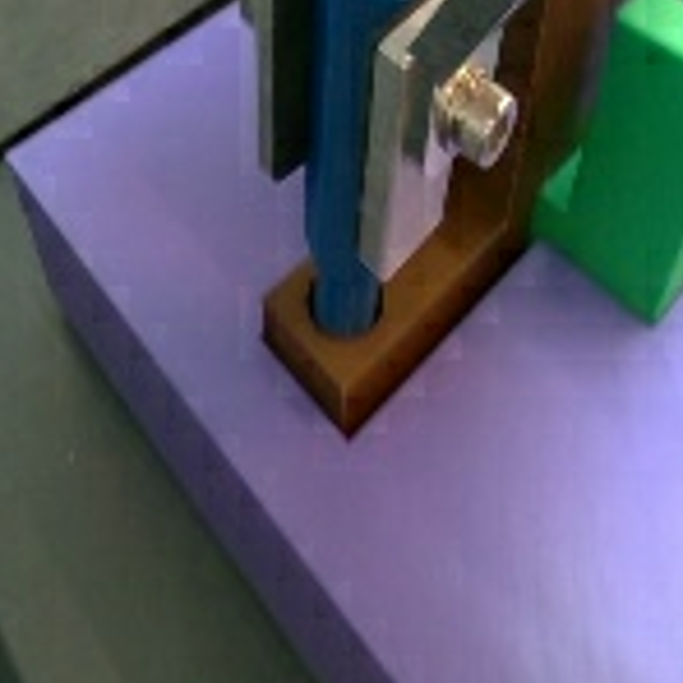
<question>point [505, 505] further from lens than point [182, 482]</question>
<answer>No.</answer>
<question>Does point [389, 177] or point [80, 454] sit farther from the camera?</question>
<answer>Point [80, 454].</answer>
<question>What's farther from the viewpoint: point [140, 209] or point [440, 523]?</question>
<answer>Point [140, 209].</answer>
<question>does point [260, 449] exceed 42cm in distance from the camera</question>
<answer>No.</answer>
